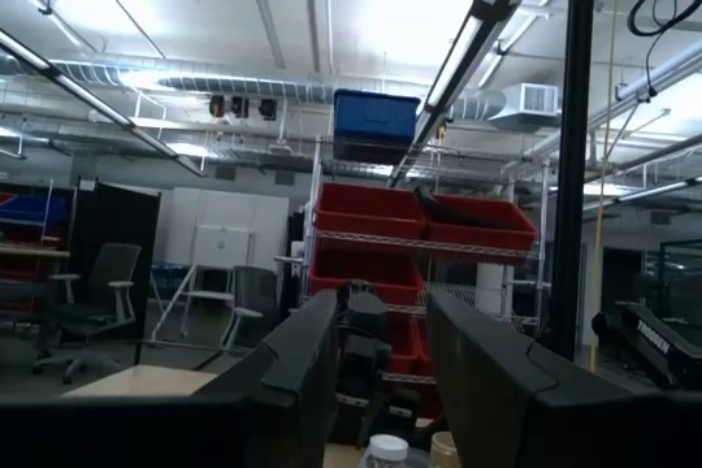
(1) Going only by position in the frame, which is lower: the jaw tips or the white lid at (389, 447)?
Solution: the white lid at (389, 447)
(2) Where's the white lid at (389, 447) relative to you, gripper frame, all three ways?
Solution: right 36 mm; down 332 mm; forward 271 mm
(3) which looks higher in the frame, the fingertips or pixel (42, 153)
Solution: pixel (42, 153)
